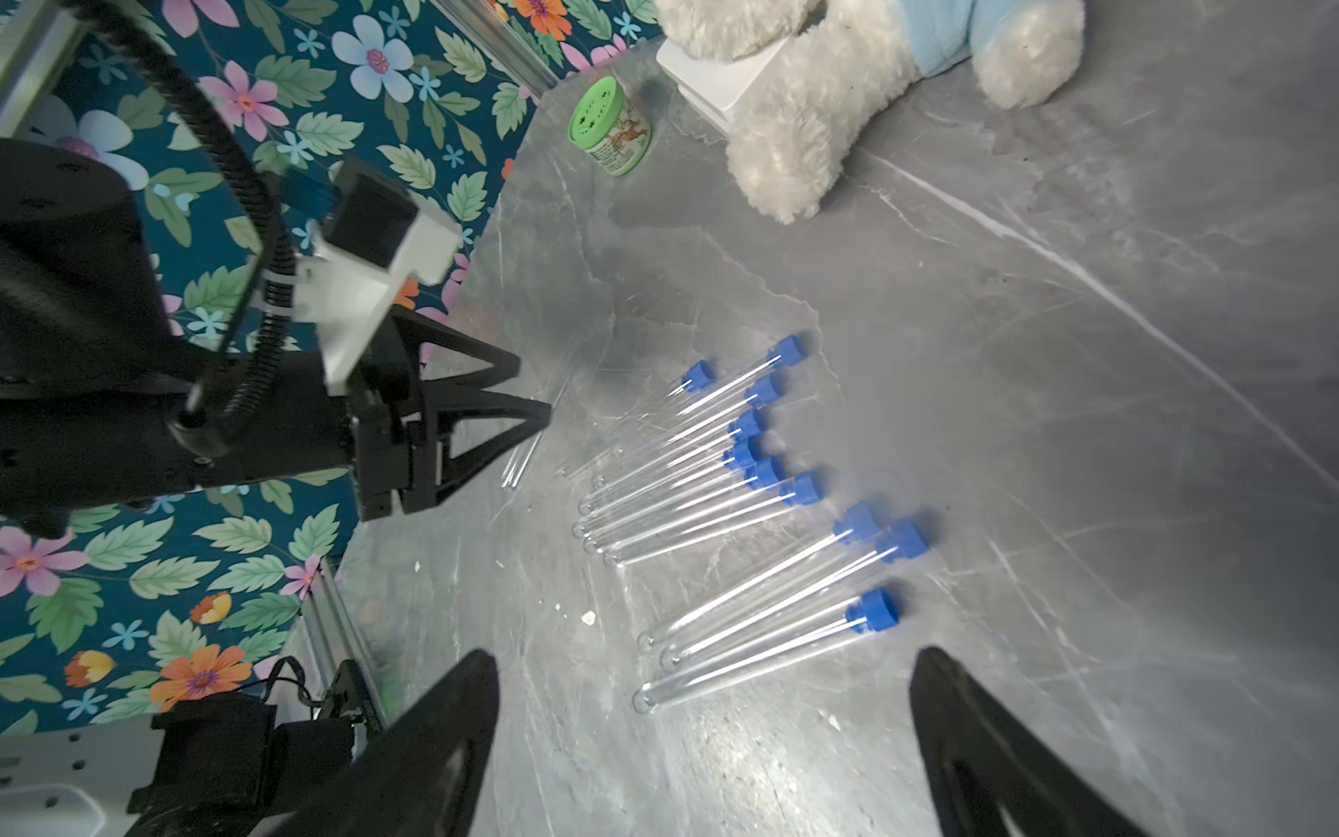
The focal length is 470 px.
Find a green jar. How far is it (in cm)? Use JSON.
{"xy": [611, 132], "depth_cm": 43.6}
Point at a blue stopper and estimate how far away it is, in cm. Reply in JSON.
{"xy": [788, 350], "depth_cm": 27.9}
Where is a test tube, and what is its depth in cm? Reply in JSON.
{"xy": [820, 632], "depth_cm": 22.6}
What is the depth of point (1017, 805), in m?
0.065
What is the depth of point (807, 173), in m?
0.251
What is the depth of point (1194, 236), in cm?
18.6
